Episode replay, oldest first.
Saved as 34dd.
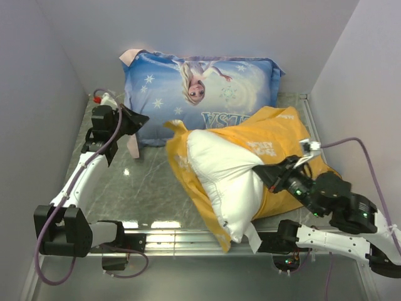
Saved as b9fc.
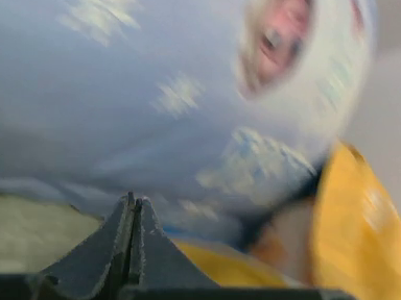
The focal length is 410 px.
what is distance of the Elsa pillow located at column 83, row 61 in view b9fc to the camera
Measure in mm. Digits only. 227
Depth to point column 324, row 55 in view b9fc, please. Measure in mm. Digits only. 398
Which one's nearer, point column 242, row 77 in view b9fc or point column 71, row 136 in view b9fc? point column 71, row 136 in view b9fc
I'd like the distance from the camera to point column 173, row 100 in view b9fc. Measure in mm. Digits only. 288
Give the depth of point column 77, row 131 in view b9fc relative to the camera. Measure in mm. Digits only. 264
